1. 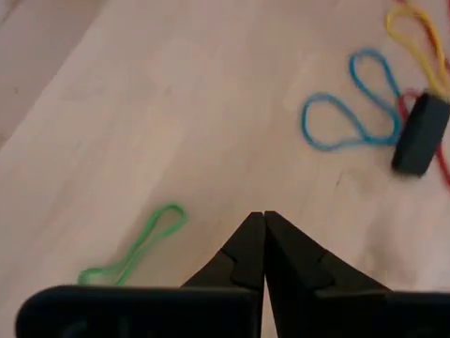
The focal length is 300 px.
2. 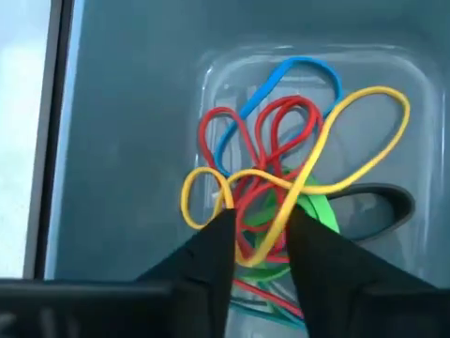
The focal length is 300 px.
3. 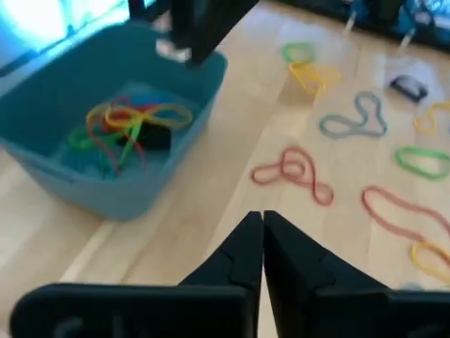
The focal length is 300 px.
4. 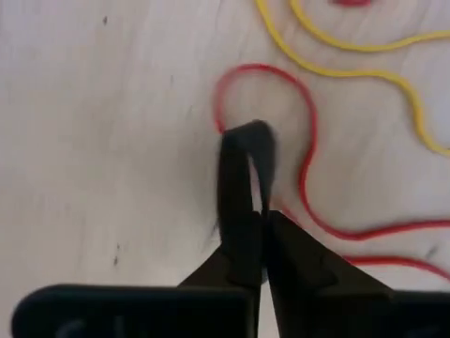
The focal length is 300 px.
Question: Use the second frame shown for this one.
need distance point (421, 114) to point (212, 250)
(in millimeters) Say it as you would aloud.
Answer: one hundred twenty millimetres

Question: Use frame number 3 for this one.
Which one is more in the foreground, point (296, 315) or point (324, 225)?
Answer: point (296, 315)

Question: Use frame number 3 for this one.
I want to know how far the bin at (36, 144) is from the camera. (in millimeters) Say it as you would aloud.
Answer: two hundred eighty-two millimetres

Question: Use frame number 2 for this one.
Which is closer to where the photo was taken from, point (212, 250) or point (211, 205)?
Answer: point (212, 250)

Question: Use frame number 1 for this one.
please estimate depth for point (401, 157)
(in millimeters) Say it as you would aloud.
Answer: two hundred ten millimetres

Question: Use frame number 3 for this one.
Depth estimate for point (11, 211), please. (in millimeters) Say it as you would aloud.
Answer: two hundred sixty-six millimetres

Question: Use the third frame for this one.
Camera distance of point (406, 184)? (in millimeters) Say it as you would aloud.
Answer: three hundred forty-seven millimetres

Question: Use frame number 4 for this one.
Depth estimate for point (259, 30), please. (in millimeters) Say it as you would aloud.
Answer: one hundred eight millimetres

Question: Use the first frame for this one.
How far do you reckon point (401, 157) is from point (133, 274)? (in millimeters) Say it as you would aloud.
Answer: one hundred ninety-five millimetres

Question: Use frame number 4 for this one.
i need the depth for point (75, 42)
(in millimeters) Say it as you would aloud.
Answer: one hundred eleven millimetres

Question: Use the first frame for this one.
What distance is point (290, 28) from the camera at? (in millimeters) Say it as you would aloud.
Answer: two hundred twenty-six millimetres

